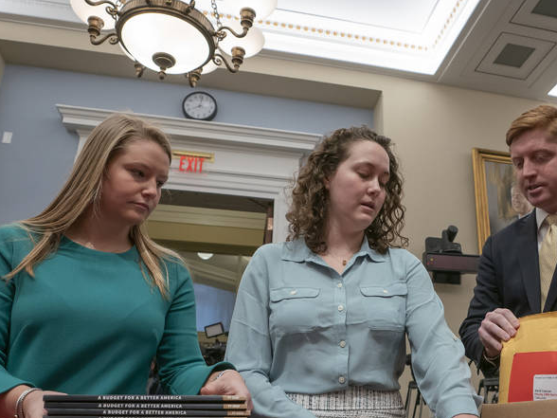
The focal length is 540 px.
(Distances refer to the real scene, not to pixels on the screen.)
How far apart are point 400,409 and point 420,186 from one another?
12.7 ft

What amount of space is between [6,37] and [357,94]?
10.3ft

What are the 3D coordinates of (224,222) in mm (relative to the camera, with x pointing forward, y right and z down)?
(8406, -866, 216)

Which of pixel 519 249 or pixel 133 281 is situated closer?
pixel 133 281

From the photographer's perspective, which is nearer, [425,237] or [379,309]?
[379,309]

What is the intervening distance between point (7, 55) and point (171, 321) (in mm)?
4480

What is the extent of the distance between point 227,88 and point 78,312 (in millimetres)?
4362

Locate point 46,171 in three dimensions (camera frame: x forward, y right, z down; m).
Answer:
(4.58, -2.02, -0.33)

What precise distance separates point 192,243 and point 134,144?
7244mm

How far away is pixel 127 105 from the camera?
192 inches

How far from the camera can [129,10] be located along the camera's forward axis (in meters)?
2.94

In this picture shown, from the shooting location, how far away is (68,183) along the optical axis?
3.82 feet

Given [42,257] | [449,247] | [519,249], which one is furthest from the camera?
[449,247]

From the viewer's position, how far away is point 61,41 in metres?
4.59

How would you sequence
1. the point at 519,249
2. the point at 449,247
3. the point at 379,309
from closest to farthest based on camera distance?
the point at 379,309 → the point at 519,249 → the point at 449,247

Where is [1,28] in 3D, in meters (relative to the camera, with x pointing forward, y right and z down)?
(4.52, -2.37, -1.53)

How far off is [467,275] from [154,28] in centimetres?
329

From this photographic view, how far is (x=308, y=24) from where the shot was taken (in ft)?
16.2

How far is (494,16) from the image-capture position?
4371 millimetres

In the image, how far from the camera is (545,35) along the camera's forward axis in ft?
14.9

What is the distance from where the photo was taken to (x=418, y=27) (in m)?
5.03

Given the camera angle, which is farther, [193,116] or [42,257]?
[193,116]

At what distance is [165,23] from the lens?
3.02 meters
